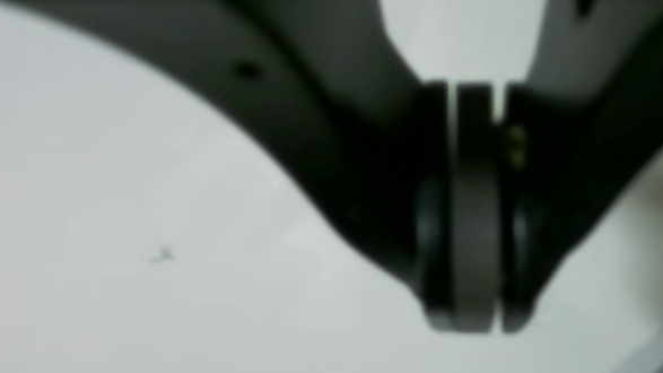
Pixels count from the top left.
A straight line from the surface at <220, 271> to the surface at <97, 79> would be 0.07 m long.
The surface at <235, 139> sits 0.21 m from the camera.
Looking through the camera, the surface at <95, 358> is about 0.21 m away.
Along the camera's viewing axis, the surface at <2, 233> is 0.21 m out.
The distance between the camera and the surface at <97, 79> comes out to 0.20 m.
The surface at <2, 233> lies at a distance from the surface at <95, 358> of about 0.05 m.
The distance from the camera to the surface at <138, 140> is 0.20 m.
The segment joining the surface at <235, 139> and the surface at <53, 165> has a length of 0.05 m.
